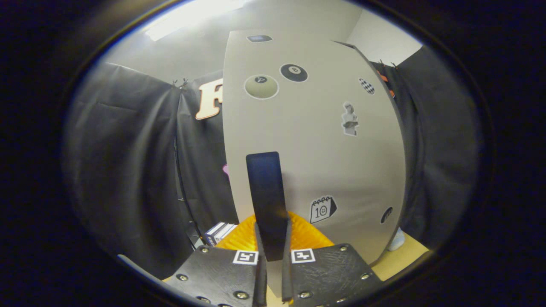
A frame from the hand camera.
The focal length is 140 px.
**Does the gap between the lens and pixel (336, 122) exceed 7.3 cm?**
yep

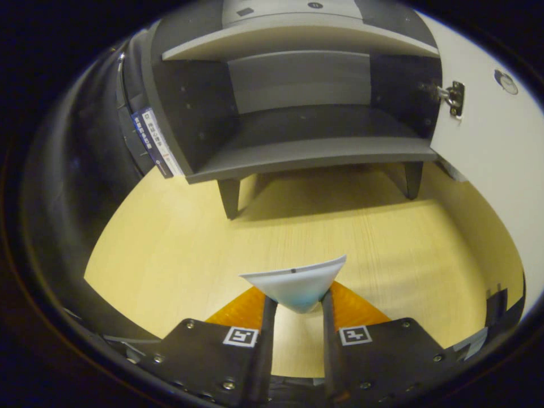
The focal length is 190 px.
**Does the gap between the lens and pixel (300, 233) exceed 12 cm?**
yep

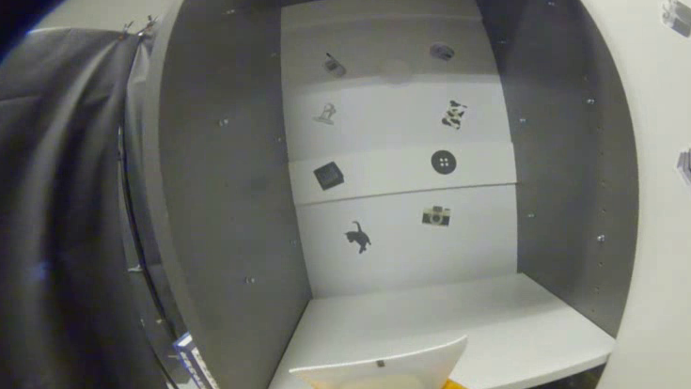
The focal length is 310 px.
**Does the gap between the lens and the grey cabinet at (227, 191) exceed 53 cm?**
nope

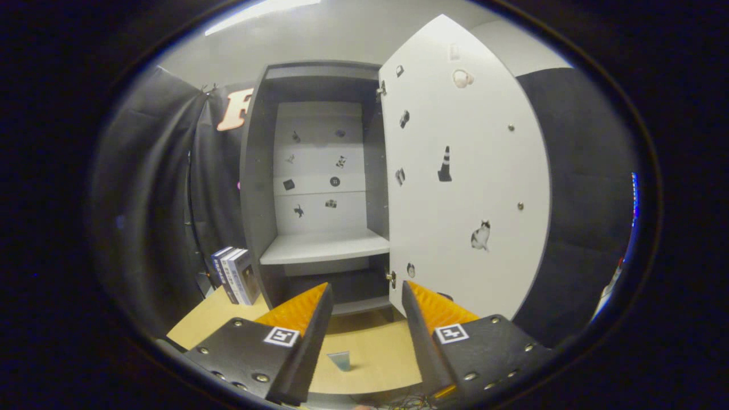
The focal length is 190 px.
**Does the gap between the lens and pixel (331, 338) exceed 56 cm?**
nope

